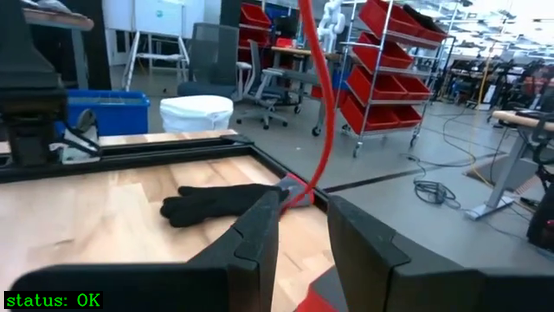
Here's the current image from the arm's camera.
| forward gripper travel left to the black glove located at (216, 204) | 24.6 cm. |
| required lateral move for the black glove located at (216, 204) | Left. |
